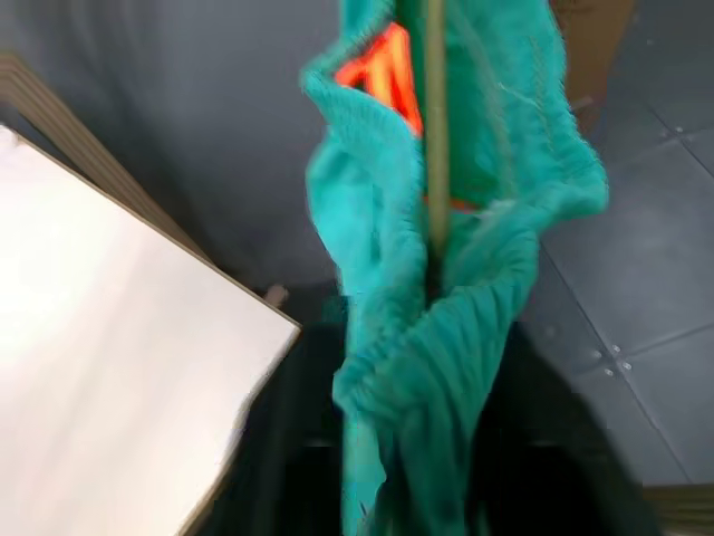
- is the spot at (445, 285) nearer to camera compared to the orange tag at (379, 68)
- Yes
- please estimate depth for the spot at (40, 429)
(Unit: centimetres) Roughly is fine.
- 31 centimetres
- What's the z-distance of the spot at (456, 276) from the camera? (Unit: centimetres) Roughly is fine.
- 7 centimetres
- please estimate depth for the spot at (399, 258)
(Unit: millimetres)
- 71 millimetres
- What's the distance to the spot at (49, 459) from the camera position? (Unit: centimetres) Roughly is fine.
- 30 centimetres
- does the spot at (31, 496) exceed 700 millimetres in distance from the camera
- No
